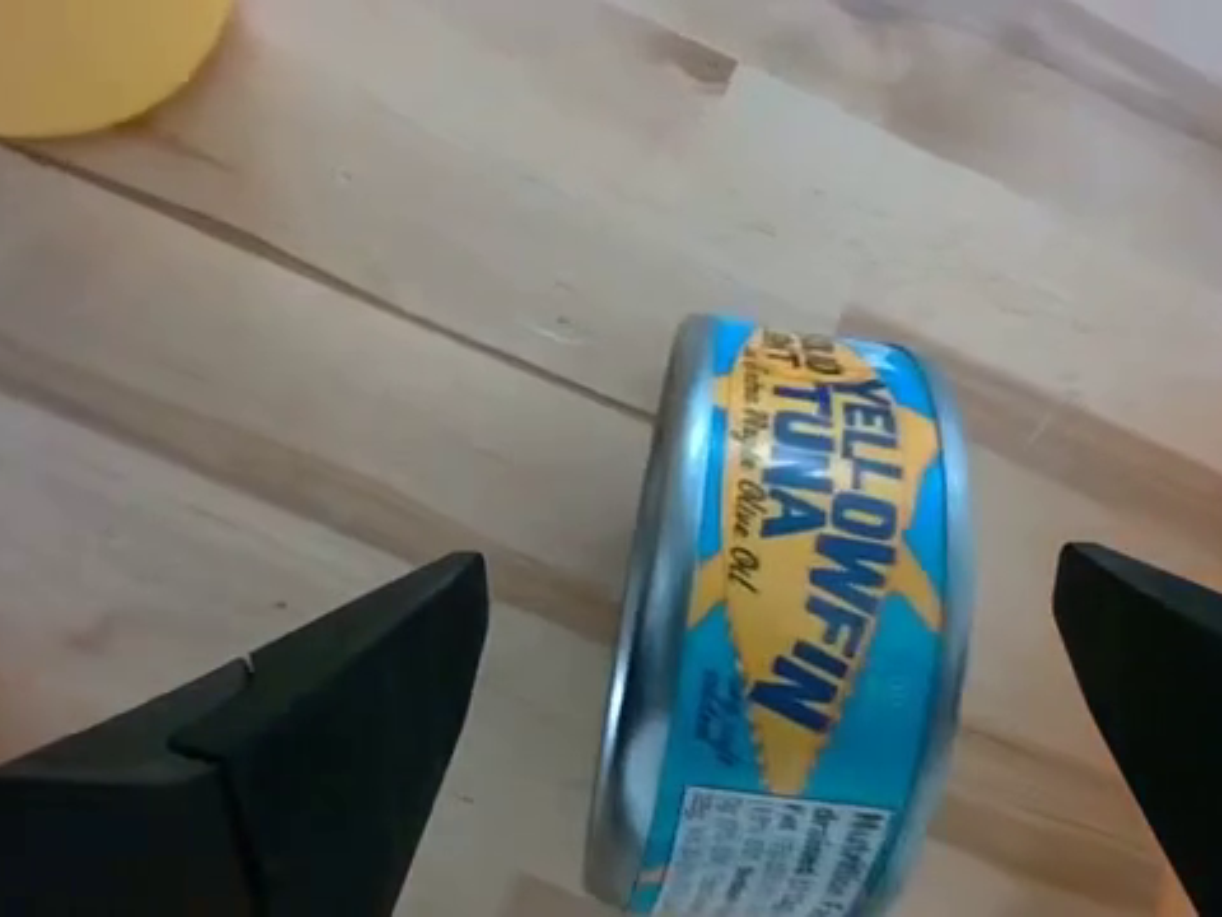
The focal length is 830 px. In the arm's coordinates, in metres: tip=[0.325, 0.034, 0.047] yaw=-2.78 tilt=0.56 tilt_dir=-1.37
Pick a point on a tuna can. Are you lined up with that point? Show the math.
Tuna can: pixel (780, 612)
Spot straight below the gripper: (794, 591)
Gap right in the image: about -0.006 m
Gap up in the image: about -0.003 m
Image right, in the arm's axes = (cos(yaw), sin(yaw)) = (cos(-2.78), sin(-2.78)) = (-0.935, -0.354)
Image up, in the arm's axes = (-sin(yaw), cos(yaw)) = (0.354, -0.935)
Move = gap right * image right + gap up * image up = -0.006 * (-0.935, -0.354) + (-0.003) * (0.354, -0.935) = (0.005, 0.005) m
Goal = tip + move = (0.325, 0.034) + (0.005, 0.005) = (0.330, 0.039) m
Distance to move = sqrt(0.005^2 + 0.005^2) = 0.007 m
Lined up (within 0.02 m)? 0.007 < 0.02, so yes
